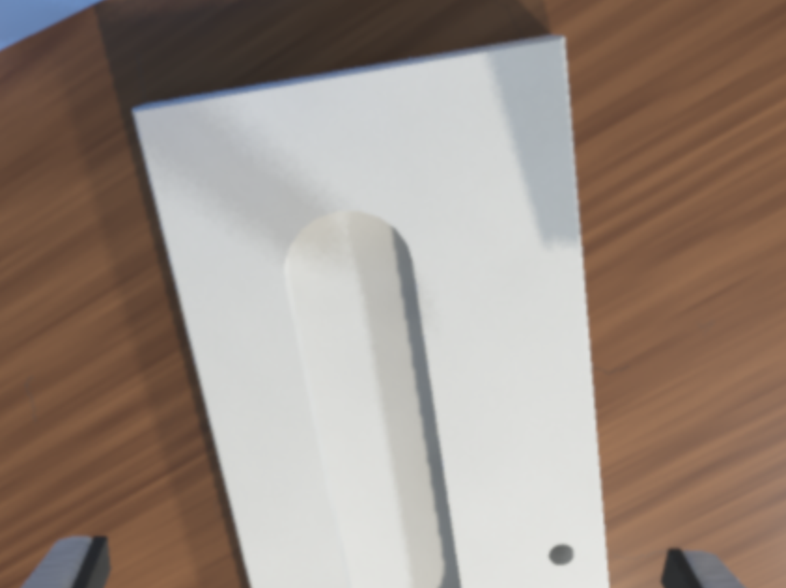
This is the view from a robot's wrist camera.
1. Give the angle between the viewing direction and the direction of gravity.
~18 deg
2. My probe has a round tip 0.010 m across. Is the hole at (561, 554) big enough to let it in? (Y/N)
N
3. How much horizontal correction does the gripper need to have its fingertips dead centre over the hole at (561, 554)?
~0.040 m
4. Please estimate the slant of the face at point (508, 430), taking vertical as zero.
~90 deg
